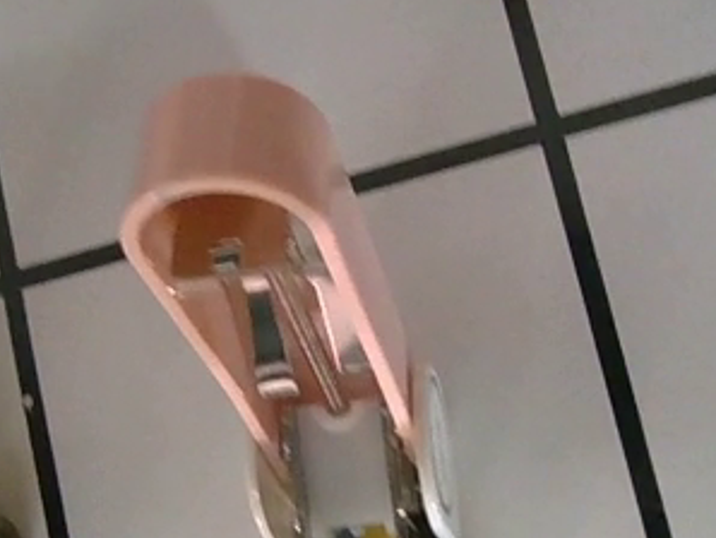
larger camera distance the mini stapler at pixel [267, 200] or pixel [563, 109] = pixel [563, 109]
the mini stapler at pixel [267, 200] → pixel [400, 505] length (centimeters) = 5.6
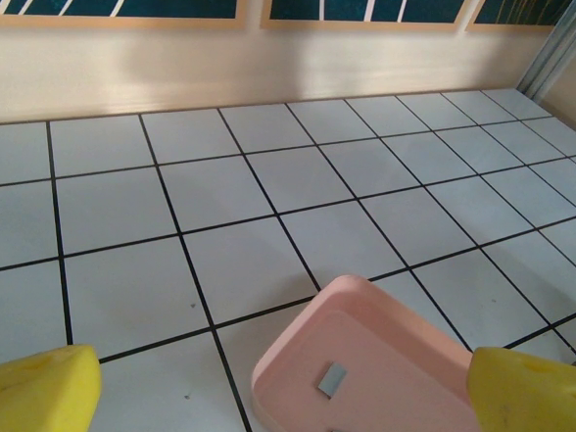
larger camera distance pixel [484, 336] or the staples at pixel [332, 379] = pixel [484, 336]
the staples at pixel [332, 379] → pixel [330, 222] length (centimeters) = 16.7
